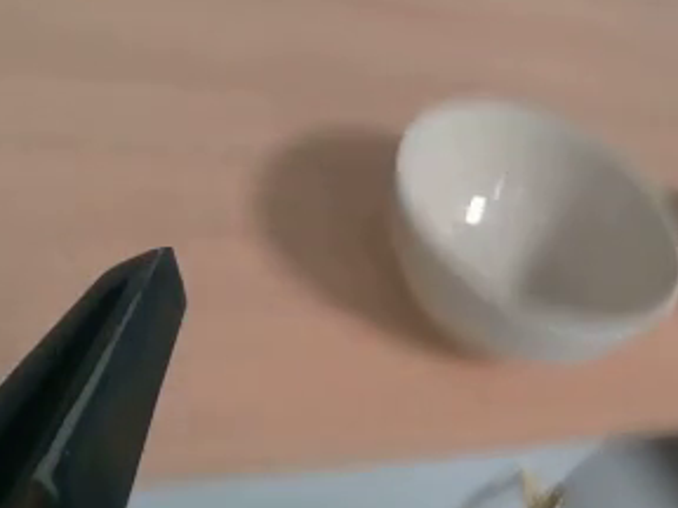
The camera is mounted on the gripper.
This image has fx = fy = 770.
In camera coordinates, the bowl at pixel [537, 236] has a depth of 392 mm.
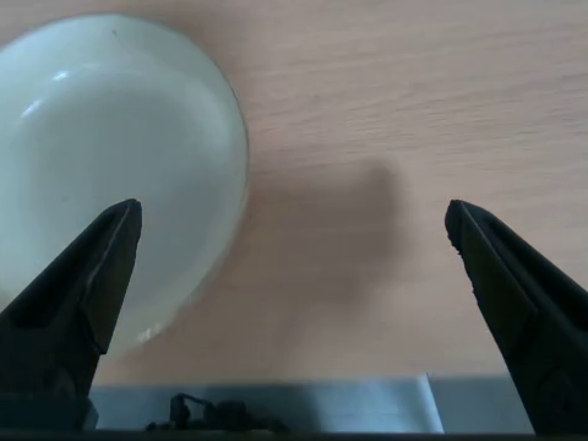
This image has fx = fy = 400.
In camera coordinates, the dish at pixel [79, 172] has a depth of 178 mm.
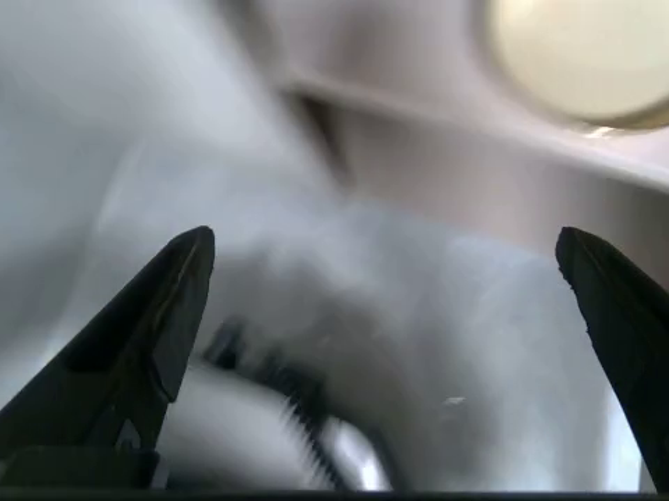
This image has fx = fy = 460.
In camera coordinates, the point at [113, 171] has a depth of 755 mm.
